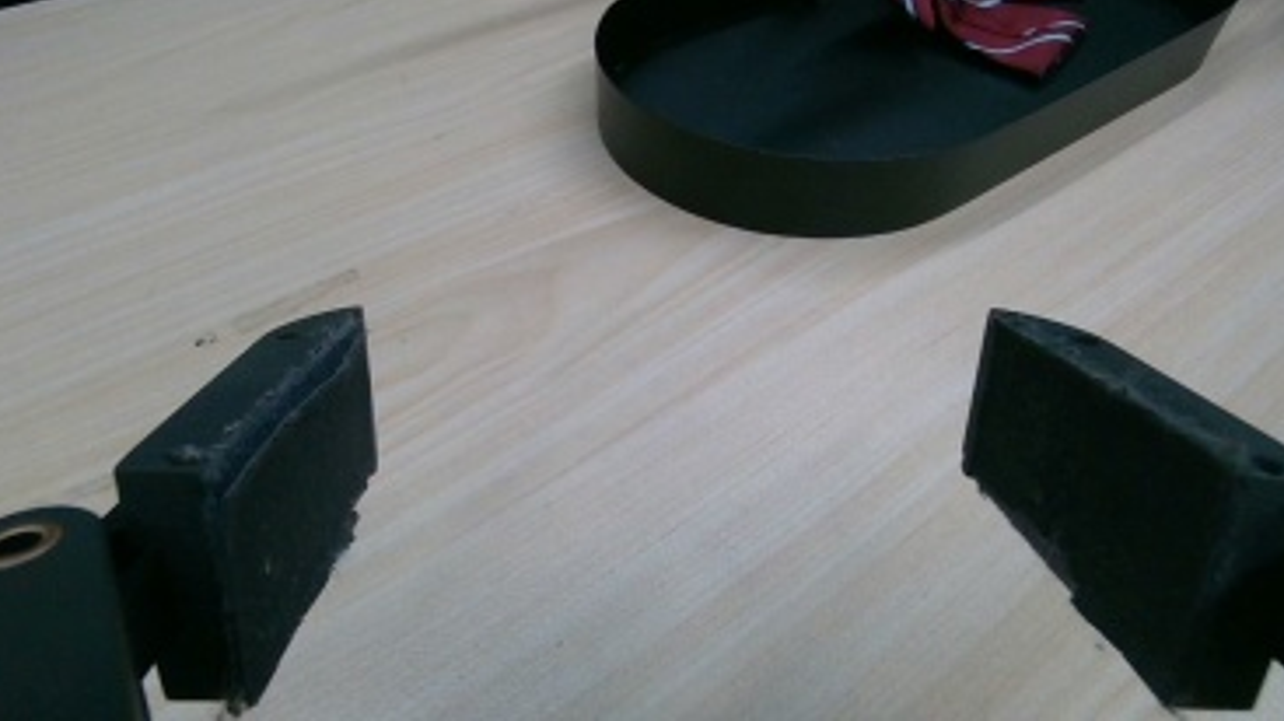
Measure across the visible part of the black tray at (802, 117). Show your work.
True size ≈ 24.7 cm
Edges: (599, 124), (1226, 16)
Size in pixels = √((1226 − 599)² + (124 − 16)²) = 636 px
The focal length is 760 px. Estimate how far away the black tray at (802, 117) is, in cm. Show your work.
Depth = focal length × true size ÷ size in pixels = 760 × 24.7 ÷ 636 = 29.5 cm
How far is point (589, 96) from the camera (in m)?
0.314
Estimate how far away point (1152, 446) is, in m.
0.068
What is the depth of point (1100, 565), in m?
0.075
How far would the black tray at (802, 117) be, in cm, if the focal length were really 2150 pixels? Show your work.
Depth = focal length × true size ÷ size in pixels = 2150 × 24.7 ÷ 636 = 83.5 cm
